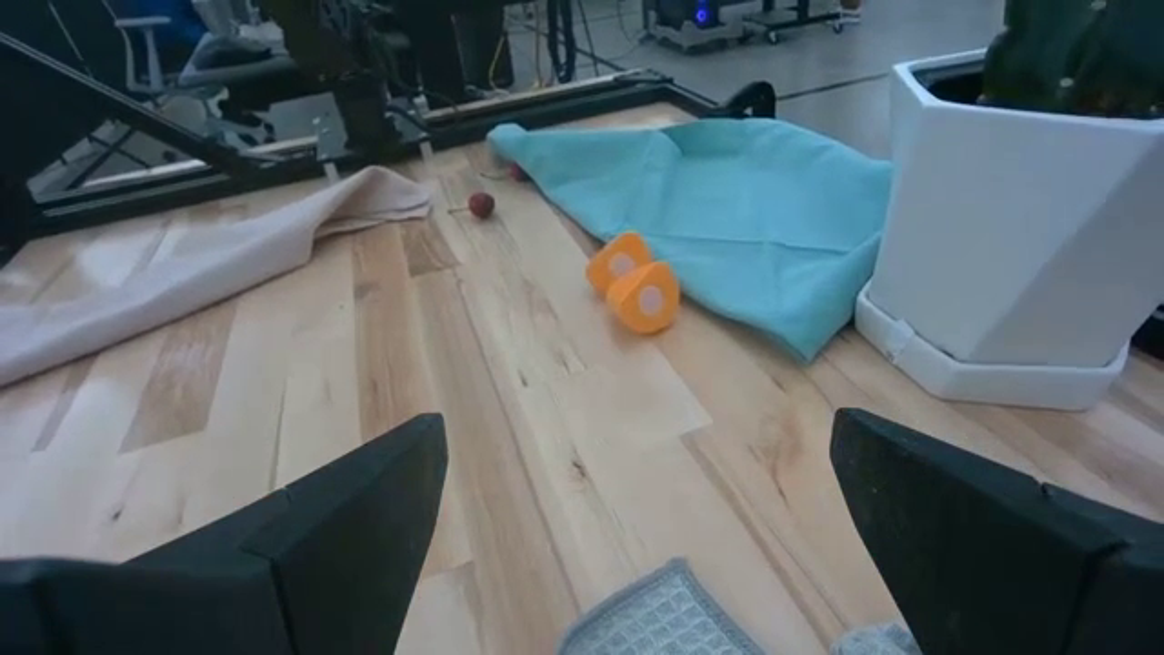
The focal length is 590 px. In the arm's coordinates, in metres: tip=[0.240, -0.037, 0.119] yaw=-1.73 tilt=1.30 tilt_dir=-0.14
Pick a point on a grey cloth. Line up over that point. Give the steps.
Grey cloth: pixel (661, 617)
Spot straight below the gripper: below the picture
Gap right in the picture ≈ 0.008 m
Gap up in the picture ≈ 0.032 m
Picture right, in the arm's axes = (cos(yaw), sin(yaw)) = (cos(-1.73), sin(-1.73)) = (-0.159, -0.987)
Picture up, in the arm's axes = (-sin(yaw), cos(yaw)) = (0.987, -0.159)
Move = gap right × picture right + gap up × picture up = 0.008 × (-0.159, -0.987) + 0.032 × (0.987, -0.159) = (0.030, -0.013) m
New position = tip + move = (0.240, -0.037) + (0.030, -0.013) = (0.270, -0.050) m
Distance to move = √(0.030² + (-0.013)²) = 0.033 m
Lined up before moving (within 0.02 m)? 0.033 ≥ 0.02, so no
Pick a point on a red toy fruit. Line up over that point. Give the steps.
Red toy fruit: pixel (482, 202)
Spot straight below the gripper: below the picture
Gap right in the picture ≈ -0.109 m
Gap up in the picture ≈ 0.409 m
Picture right, in the arm's axes = (cos(yaw), sin(yaw)) = (cos(-1.73), sin(-1.73)) = (-0.159, -0.987)
Picture up, in the arm's axes = (-sin(yaw), cos(yaw)) = (0.987, -0.159)
Move = gap right × picture right + gap up × picture up = -0.109 × (-0.159, -0.987) + 0.409 × (0.987, -0.159) = (0.421, 0.043) m
New position = tip + move = (0.240, -0.037) + (0.421, 0.043) = (0.661, 0.006) m
Distance to move = √(0.421² + 0.043²) = 0.423 m
Lined up before moving (within 0.02 m)? 0.423 ≥ 0.02, so no
